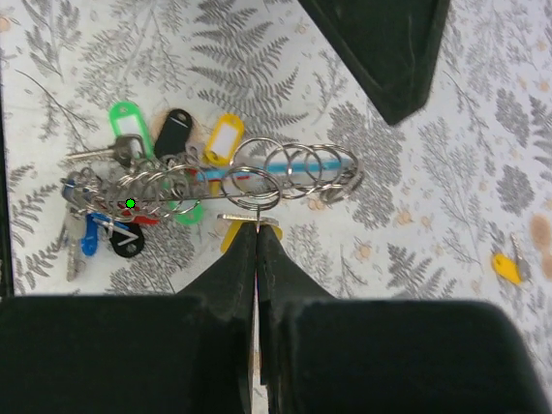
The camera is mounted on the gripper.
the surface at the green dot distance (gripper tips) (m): 0.159
